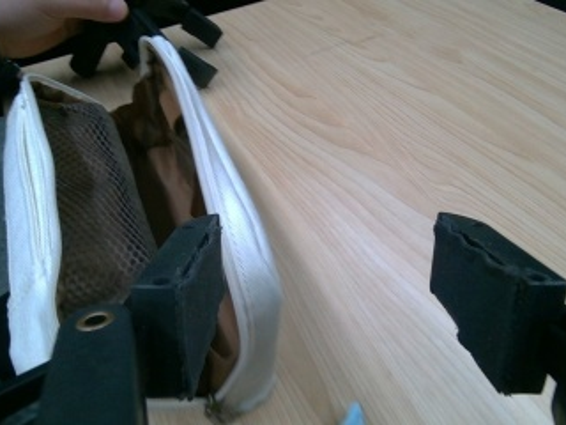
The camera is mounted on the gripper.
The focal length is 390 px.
measured distance pixel (338, 146) to the pouch located at (98, 213) ... 190 millimetres
camera-to-pixel (398, 110) distance ... 338 millimetres
distance from camera to the pouch located at (98, 213) ... 192 millimetres
pixel (23, 165) camera distance ... 178 millimetres
viewer distance to pixel (313, 307) ... 223 millimetres
farther one between pixel (66, 252) and pixel (382, 192) ... pixel (382, 192)
camera range to pixel (338, 146) ... 312 millimetres
spatial distance pixel (398, 110) to pixel (41, 342) ... 309 millimetres
